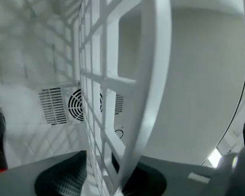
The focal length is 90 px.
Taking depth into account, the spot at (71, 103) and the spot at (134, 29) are 0.209 m apart.
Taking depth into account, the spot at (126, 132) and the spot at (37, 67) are 0.302 m apart.
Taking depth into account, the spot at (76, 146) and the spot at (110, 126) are 0.205 m apart.
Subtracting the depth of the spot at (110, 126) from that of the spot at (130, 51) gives 0.119 m.
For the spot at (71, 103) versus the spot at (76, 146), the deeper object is the spot at (76, 146).
